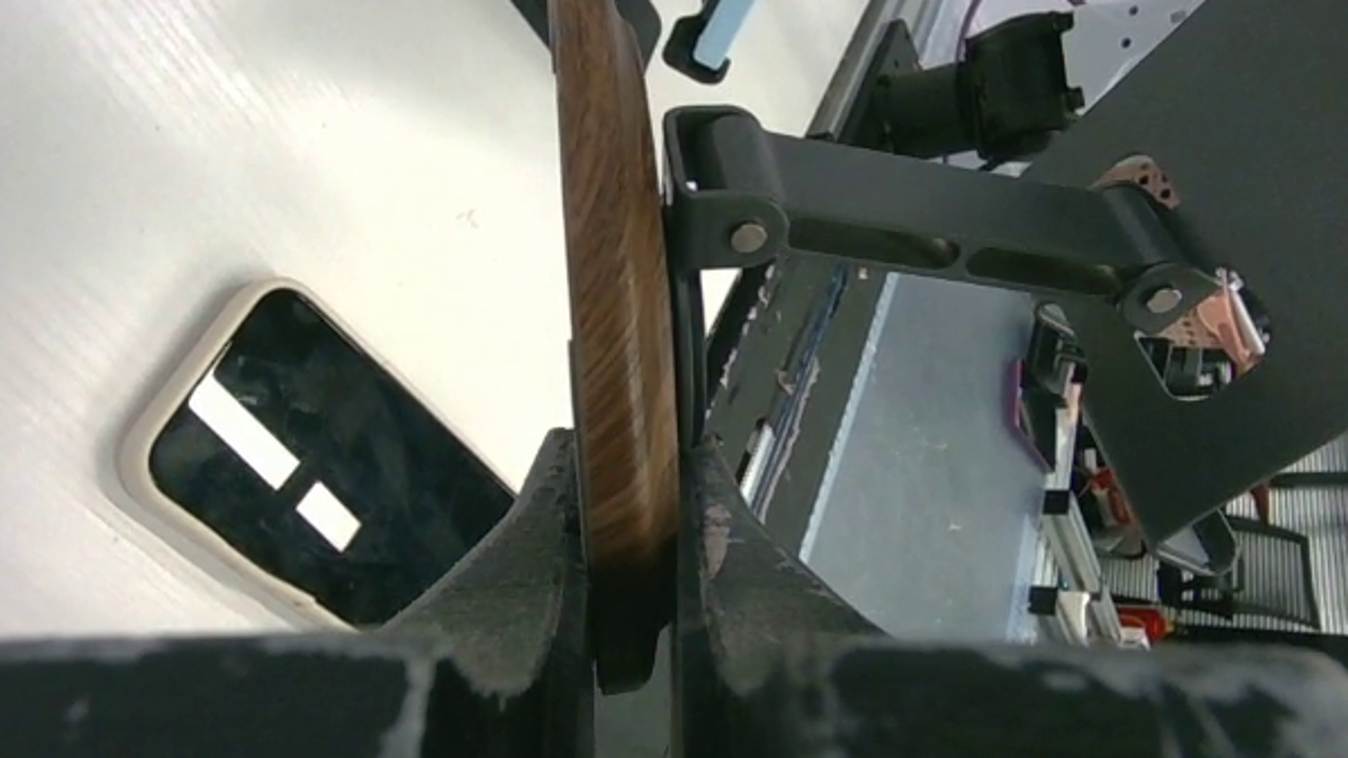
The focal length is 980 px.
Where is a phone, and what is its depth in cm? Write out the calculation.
Position in the image: (293, 457)
Edge pixels: (222, 557), (396, 378)
Apparent size = √((396 − 222)² + (557 − 378)²) = 250 px
Actual size ≈ 7.4 cm
Depth = focal length × actual size ÷ apparent size = 980 × 7.4 ÷ 250 = 29.0 cm
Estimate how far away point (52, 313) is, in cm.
24.1
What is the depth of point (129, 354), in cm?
25.5
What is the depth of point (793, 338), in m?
0.559
